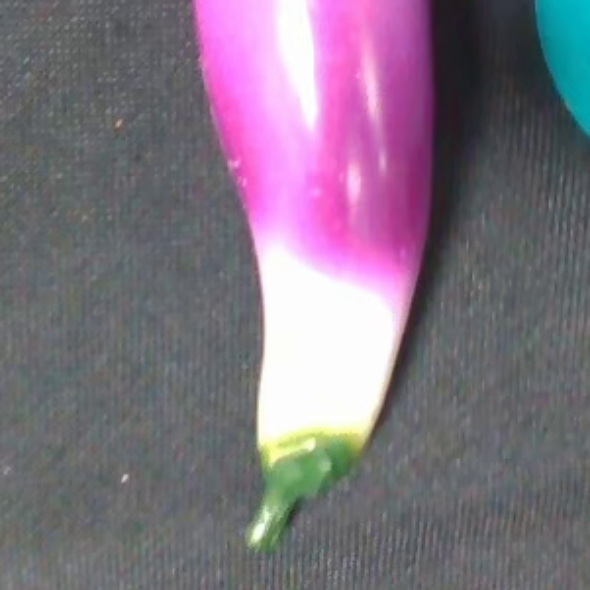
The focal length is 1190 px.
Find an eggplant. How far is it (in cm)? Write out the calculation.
Position in the image: (320, 81)
Endpoints: (218, 129), (432, 120)
Size in pixels = √((432 - 218)² + (129 - 120)²) = 214 px
Actual size ≈ 4.6 cm
Depth = focal length × actual size / size in pixels = 1190 × 4.6 / 214 = 25.6 cm
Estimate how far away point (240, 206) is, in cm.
28.9
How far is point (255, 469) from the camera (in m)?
0.302
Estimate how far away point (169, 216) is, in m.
0.289
